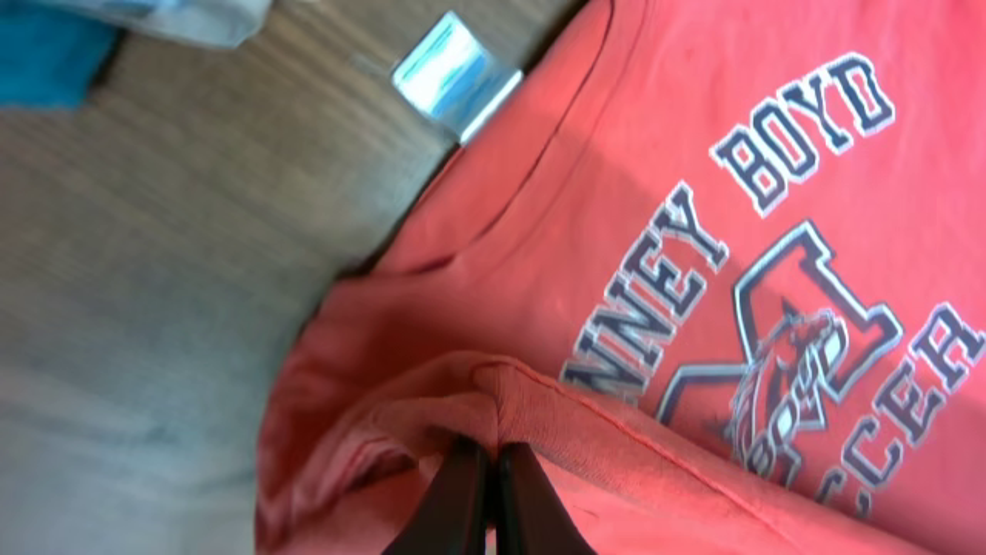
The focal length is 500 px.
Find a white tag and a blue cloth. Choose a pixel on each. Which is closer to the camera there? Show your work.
White tag: pixel (453, 79), depth ≈ 18.8 cm
Blue cloth: pixel (56, 45), depth ≈ 14.0 cm
Comparison: 14.0 < 18.8
Answer: blue cloth
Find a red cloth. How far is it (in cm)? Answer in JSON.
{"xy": [694, 236], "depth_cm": 23.0}
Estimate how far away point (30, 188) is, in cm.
16.1
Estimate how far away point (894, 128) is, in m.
0.248
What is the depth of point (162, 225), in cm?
17.3
